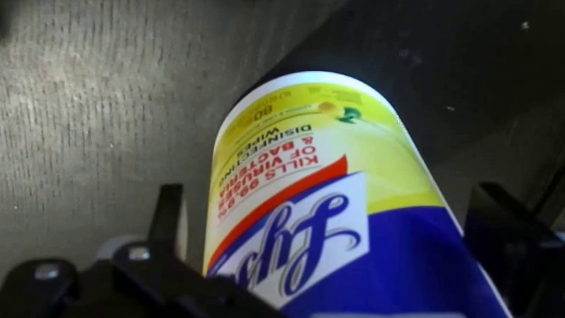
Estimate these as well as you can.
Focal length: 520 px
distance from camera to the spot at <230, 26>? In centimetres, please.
25.9
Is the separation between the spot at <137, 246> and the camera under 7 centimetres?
No
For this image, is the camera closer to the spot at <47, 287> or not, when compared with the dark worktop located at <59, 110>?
Yes
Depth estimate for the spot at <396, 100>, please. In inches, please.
11.3
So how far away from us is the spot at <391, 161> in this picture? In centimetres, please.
19.1
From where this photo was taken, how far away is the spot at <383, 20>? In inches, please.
10.4
